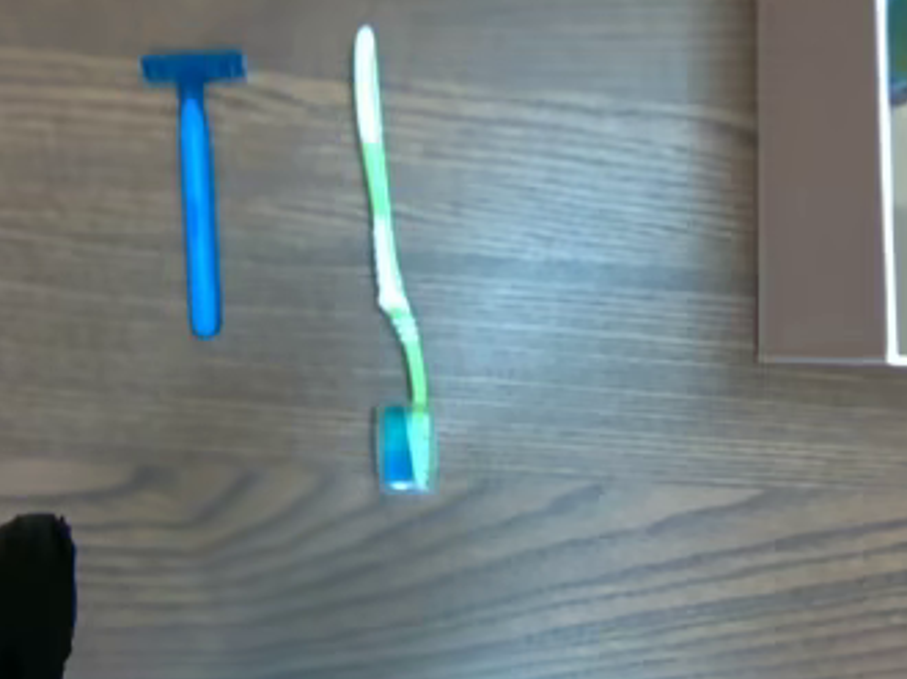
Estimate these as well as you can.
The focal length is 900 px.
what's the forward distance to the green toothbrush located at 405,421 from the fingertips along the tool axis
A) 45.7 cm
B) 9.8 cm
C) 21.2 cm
C
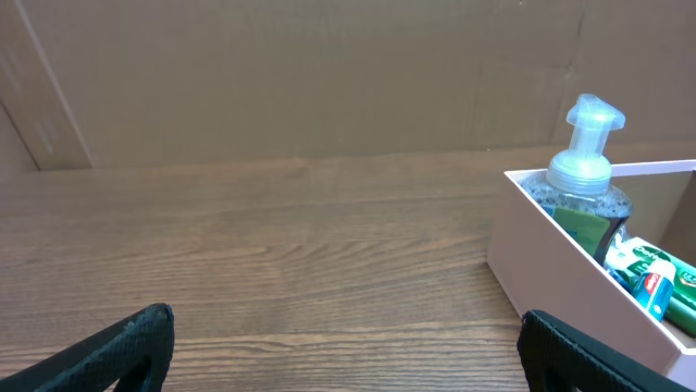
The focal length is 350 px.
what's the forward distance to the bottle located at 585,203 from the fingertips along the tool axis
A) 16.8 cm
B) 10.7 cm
A
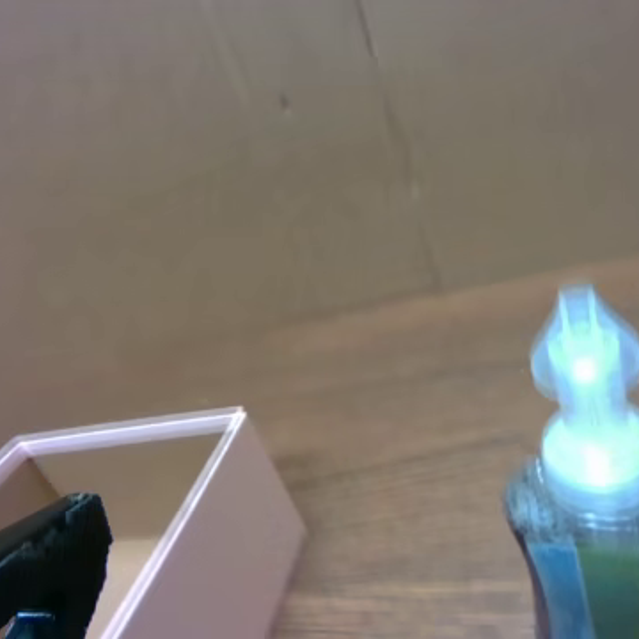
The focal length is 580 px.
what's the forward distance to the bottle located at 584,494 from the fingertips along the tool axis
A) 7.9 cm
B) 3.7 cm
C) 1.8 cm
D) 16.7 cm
A
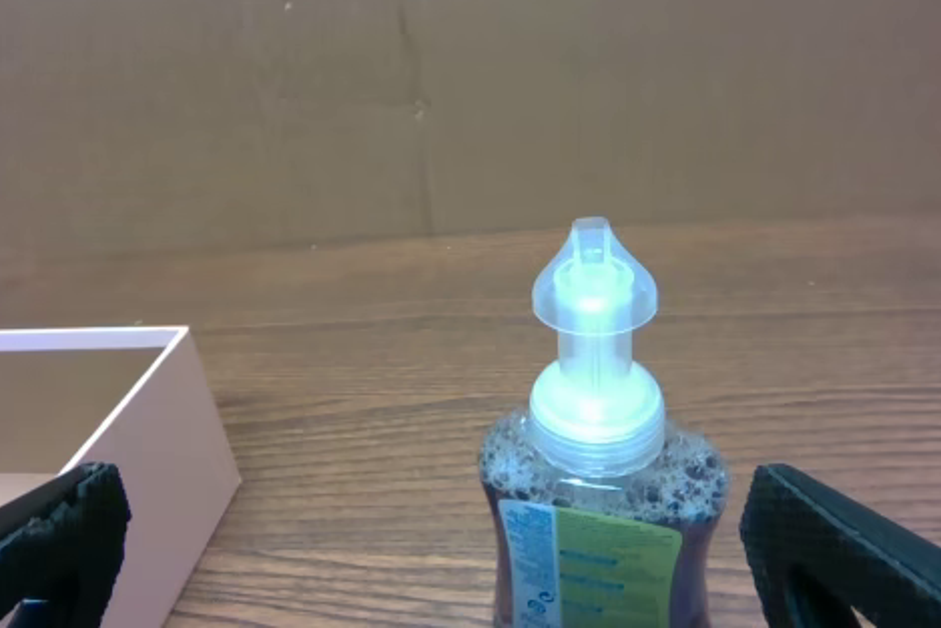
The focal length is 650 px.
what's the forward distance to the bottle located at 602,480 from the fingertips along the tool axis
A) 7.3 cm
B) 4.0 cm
A
